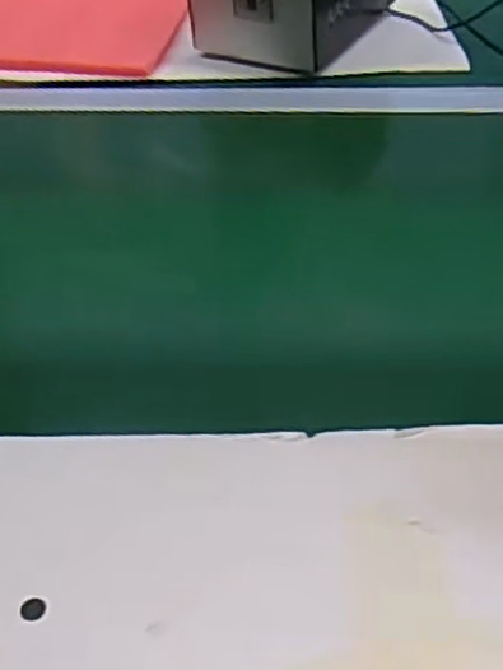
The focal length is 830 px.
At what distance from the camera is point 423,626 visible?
0.34 metres

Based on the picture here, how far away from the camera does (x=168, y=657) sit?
337mm

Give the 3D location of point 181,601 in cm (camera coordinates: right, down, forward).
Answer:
(-3.0, 11.5, 35.5)

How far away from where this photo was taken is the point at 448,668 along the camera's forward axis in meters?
0.33

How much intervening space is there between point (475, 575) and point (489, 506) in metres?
0.04

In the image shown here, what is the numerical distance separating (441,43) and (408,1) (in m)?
0.07

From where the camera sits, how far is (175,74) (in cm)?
77.7

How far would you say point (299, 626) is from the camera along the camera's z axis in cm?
34.2

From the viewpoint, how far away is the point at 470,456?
40.3 centimetres

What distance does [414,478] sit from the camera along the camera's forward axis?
39.6 centimetres

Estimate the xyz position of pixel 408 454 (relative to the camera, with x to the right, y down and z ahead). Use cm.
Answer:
(7.8, 5.9, 40.6)

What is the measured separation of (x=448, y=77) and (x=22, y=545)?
0.58m

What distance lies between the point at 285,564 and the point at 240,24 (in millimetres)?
540

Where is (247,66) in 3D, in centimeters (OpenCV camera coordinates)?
(-0.1, -24.2, 79.3)

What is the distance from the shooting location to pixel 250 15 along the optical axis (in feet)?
2.45

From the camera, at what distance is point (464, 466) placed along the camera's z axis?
399 mm

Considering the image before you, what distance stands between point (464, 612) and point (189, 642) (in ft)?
0.39
